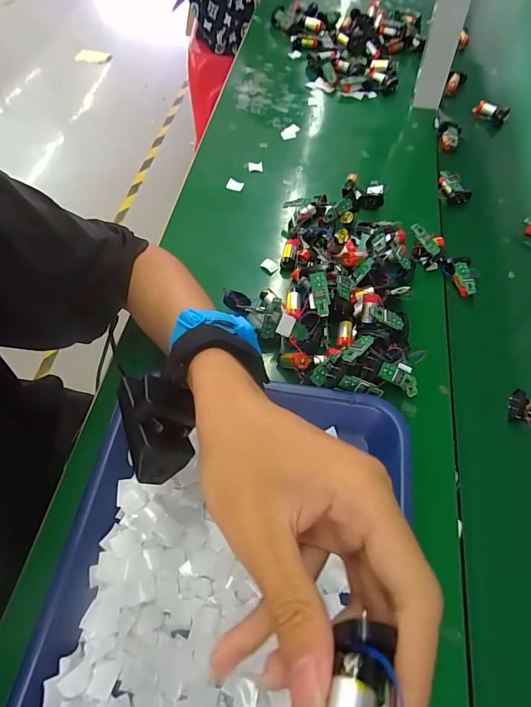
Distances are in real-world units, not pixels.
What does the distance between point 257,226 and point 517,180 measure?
14.44 inches

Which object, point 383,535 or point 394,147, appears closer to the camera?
point 383,535

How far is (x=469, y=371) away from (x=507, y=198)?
247 millimetres

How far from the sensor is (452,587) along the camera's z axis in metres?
0.316

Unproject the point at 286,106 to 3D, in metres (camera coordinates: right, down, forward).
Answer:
(0.035, -0.390, 0.620)

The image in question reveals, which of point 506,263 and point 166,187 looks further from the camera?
point 166,187

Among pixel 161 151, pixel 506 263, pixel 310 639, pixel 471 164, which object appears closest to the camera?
pixel 310 639

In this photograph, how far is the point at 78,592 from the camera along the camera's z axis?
0.987ft

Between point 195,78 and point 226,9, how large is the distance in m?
0.259

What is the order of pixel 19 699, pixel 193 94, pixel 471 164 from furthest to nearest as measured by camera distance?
pixel 193 94 → pixel 471 164 → pixel 19 699

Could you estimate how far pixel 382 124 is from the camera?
0.607 m

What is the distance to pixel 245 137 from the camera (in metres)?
0.583

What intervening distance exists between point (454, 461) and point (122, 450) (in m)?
0.297

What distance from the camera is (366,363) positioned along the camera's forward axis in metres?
0.363

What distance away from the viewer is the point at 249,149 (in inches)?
22.35

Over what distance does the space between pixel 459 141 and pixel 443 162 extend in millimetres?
47

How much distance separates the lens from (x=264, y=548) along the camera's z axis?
0.151 metres

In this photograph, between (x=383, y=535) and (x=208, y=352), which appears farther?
(x=208, y=352)

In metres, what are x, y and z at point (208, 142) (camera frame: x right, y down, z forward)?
(-0.079, -0.302, 0.572)

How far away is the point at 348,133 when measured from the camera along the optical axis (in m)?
0.599

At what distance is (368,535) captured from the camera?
0.138 meters

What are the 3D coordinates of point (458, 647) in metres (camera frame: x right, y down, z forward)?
(0.144, 0.218, 0.291)

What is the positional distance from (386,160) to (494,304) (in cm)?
26.5
